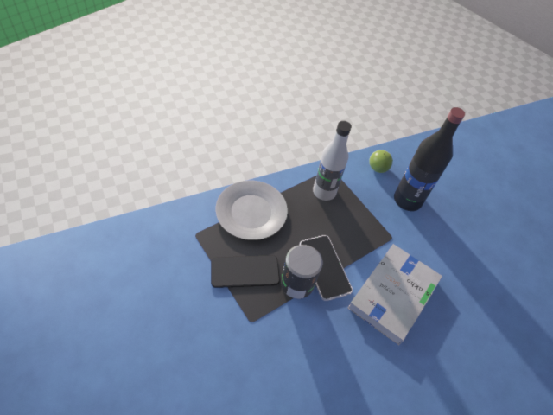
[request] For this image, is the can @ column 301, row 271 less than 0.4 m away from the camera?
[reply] No
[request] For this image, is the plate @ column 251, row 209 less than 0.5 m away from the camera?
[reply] No
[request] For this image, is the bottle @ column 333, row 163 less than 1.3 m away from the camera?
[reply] Yes
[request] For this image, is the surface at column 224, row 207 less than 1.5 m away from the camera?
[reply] Yes
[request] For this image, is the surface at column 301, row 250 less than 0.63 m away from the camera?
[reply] No
